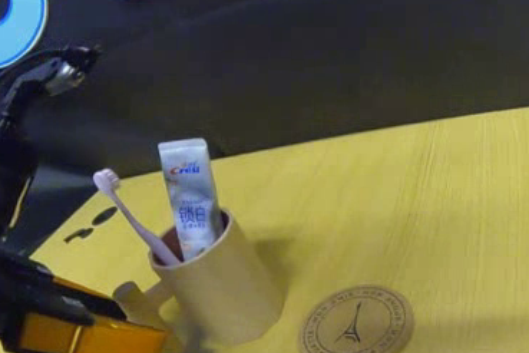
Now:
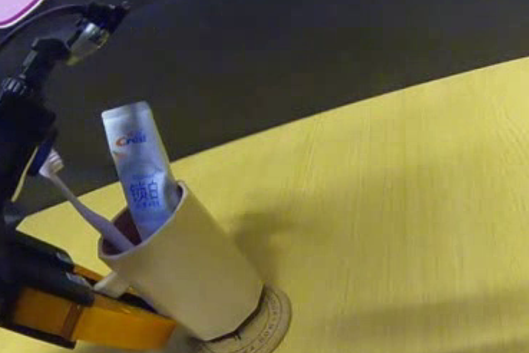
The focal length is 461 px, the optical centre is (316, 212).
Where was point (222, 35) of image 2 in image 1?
[358, 29]
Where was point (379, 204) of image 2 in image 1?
[503, 222]
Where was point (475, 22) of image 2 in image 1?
out of view
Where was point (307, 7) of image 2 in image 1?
[448, 14]
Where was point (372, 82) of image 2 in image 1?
[497, 97]
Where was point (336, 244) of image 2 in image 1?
[458, 256]
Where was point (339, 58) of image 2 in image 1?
[469, 68]
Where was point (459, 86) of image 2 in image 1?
out of view
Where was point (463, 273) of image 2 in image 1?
out of view
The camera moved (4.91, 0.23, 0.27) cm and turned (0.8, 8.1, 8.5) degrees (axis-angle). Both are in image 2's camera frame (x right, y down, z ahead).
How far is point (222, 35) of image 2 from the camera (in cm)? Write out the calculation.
In image 1: (358, 29)
Lens distortion: too large to triangulate
Depth ≈ 46.8 cm
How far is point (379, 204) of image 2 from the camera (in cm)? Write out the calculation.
In image 1: (503, 222)
Lens distortion: too large to triangulate
Depth ≈ 36.2 cm
